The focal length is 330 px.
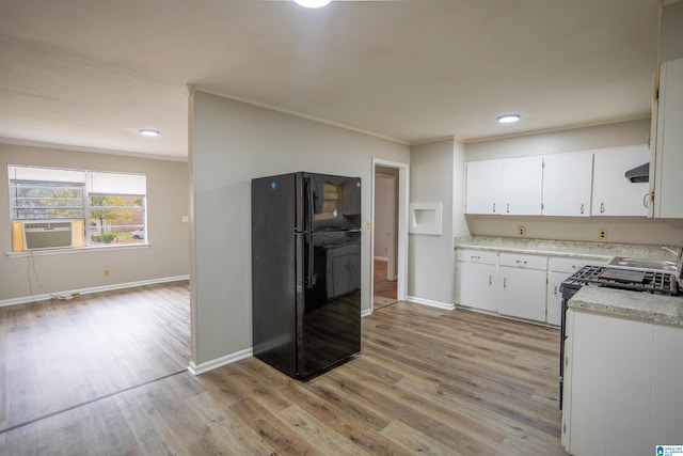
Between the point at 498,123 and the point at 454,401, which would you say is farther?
the point at 498,123

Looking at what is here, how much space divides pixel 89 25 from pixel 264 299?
7.41ft

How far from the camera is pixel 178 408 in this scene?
238cm

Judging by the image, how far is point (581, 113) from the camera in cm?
346

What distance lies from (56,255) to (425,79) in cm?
598

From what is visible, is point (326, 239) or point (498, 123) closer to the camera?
point (326, 239)

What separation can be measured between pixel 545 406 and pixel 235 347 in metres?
2.56

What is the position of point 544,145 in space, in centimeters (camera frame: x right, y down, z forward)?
(255, -103, 418)

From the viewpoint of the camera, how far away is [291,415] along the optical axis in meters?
2.29

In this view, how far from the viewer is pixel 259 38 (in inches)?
78.3

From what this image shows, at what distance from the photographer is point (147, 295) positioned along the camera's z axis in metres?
5.48

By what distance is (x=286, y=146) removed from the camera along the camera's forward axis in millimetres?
3434

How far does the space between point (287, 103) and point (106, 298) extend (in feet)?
14.7

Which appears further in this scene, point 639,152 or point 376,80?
point 639,152

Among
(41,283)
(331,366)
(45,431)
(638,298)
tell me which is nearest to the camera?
(638,298)

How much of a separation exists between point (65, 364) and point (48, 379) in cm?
29

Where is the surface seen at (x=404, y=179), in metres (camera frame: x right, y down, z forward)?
(0.95, -0.72, 5.00)

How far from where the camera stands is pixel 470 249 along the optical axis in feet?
14.9

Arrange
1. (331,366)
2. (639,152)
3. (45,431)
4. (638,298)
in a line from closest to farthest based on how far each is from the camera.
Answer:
(638,298) → (45,431) → (331,366) → (639,152)

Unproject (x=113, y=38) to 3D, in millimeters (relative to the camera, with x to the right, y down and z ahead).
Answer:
(-1356, -1124, 1982)

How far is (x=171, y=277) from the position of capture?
6531 mm

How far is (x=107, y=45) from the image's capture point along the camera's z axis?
206cm

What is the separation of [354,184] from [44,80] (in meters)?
2.61
